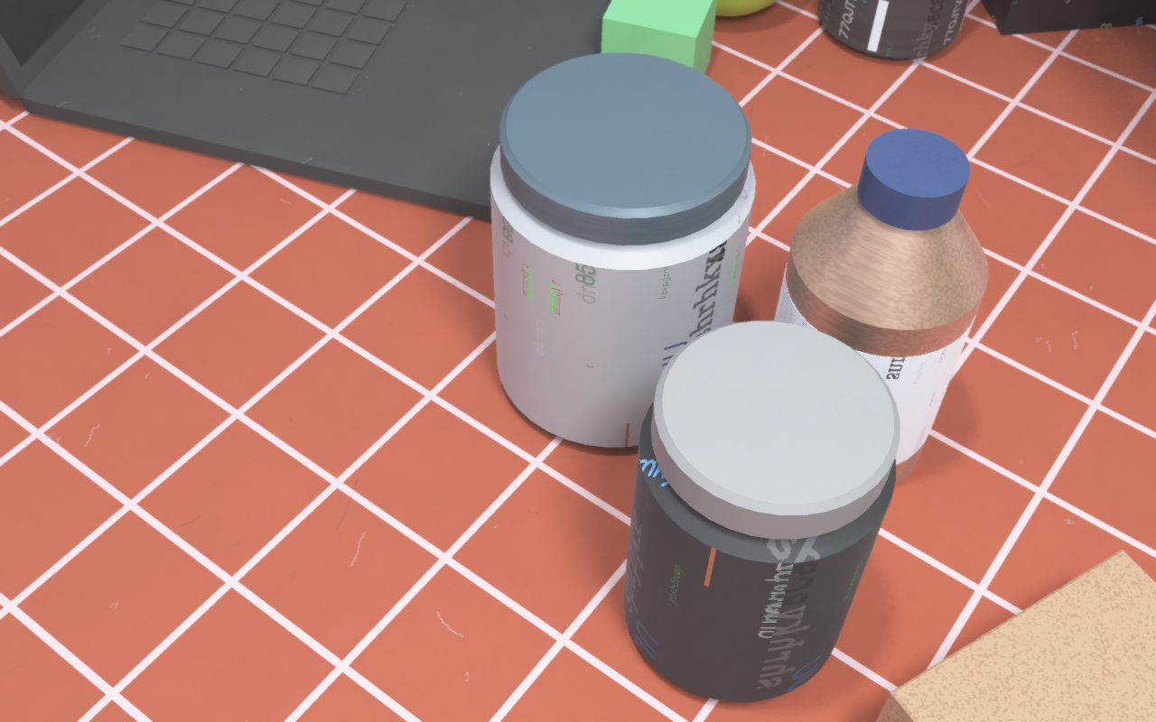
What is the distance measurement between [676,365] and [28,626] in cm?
22.7

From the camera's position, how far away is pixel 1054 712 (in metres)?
0.348

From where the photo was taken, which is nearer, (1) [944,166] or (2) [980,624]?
(1) [944,166]

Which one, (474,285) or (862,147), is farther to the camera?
(862,147)

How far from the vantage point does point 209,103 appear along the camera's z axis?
55.6 cm

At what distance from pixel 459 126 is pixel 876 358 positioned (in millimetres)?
238

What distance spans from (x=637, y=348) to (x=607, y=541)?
6.9 cm

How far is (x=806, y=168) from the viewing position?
0.556 meters

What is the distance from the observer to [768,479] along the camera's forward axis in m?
0.318

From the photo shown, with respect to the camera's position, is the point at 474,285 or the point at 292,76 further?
the point at 292,76

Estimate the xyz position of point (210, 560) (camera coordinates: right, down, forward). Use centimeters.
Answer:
(-12.2, 6.6, 42.2)

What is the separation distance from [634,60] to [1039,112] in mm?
260

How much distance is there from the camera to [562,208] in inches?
14.68

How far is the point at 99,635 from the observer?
1.324 ft

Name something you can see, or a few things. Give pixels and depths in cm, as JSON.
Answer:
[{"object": "bottle", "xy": [894, 273], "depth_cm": 37.4}]

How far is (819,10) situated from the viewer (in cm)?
61.7

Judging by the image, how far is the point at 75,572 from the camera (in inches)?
16.46

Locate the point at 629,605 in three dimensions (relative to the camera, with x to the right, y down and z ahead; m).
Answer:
(0.016, 0.076, 0.397)
